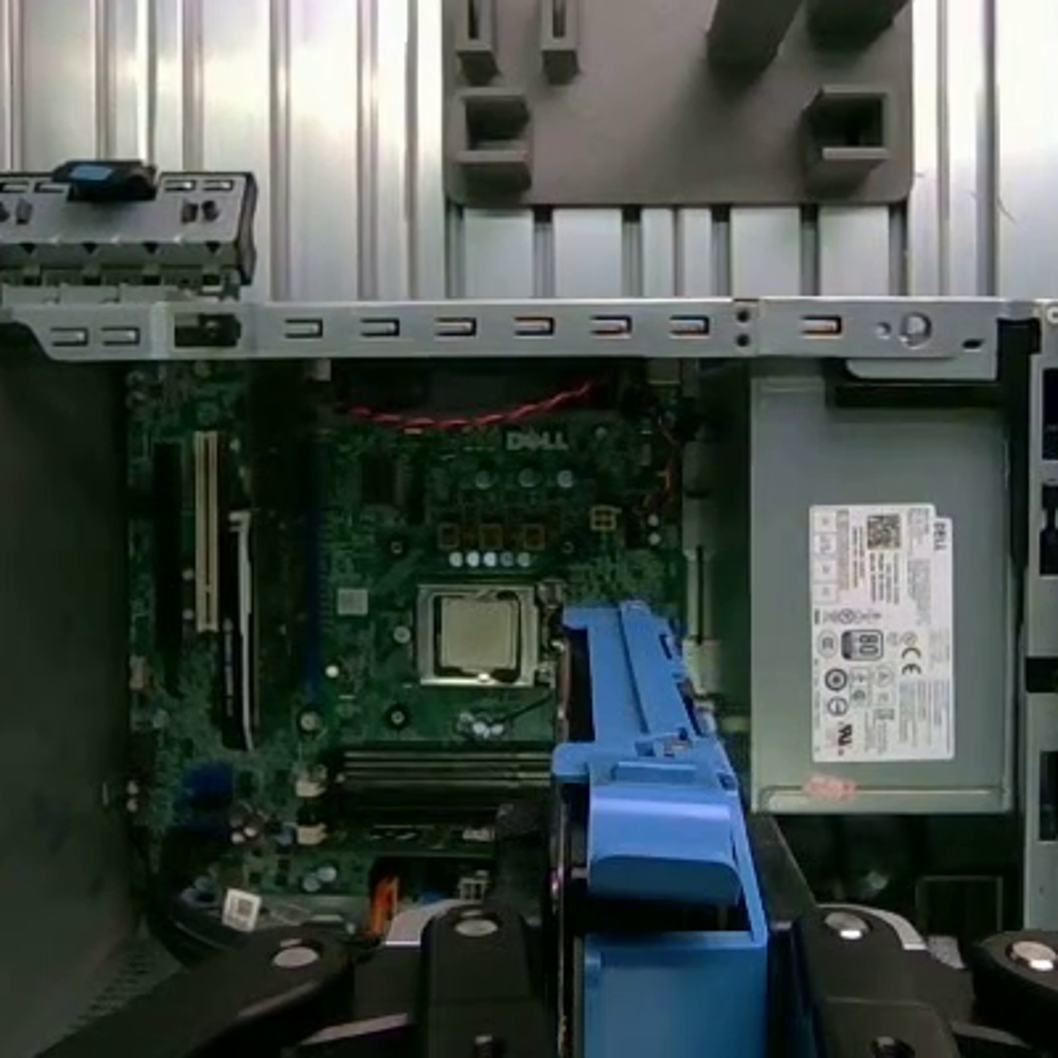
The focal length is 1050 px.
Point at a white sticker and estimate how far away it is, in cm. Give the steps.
Position in the image: (879, 556)
Edges: (882, 506), (882, 760)
Span in pixels = 760 - 506 = 254 px
Actual span ≈ 7.6 cm
Depth = focal length × actual span / span in pixels = 1050 × 7.6 / 254 = 31.4 cm
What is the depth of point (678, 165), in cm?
46.0
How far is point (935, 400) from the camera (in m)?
0.31
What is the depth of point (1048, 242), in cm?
46.7
